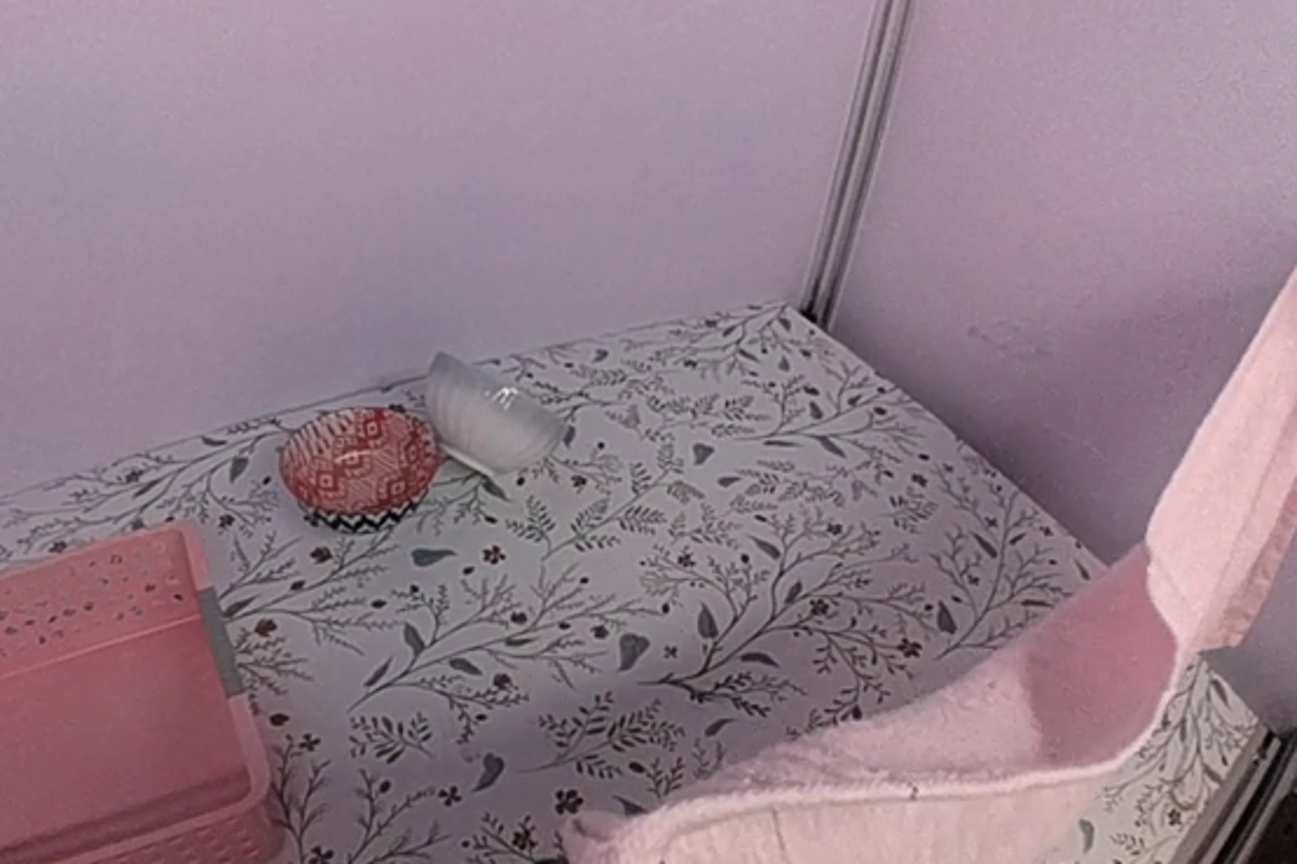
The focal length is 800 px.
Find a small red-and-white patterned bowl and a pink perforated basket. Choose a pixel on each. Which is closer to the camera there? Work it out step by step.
Small red-and-white patterned bowl: at (357, 464), depth ~ 60.3 cm
Pink perforated basket: at (59, 757), depth ~ 40.0 cm
Compare the depths: 40.0 < 60.3
Answer: pink perforated basket
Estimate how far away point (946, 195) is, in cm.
75.3
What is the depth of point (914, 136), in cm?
76.0
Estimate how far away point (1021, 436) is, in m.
0.764
